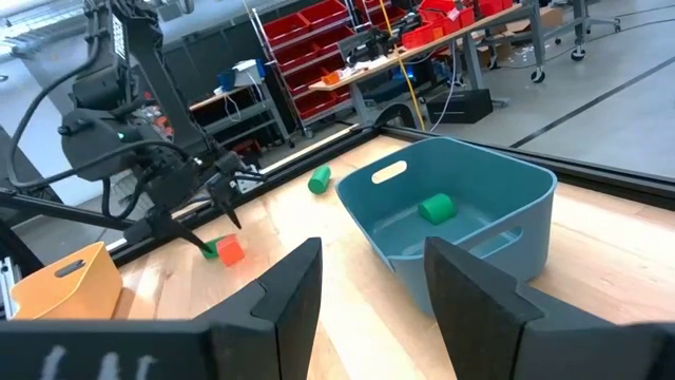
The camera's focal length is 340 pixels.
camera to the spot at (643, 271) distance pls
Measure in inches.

~9.8 inches

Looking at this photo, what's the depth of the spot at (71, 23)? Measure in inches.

~158.7 inches

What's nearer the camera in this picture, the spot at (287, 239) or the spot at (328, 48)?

The spot at (287, 239)

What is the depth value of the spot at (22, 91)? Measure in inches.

~161.5 inches

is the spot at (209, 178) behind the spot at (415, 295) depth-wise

Yes

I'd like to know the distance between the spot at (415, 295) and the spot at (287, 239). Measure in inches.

~10.9 inches

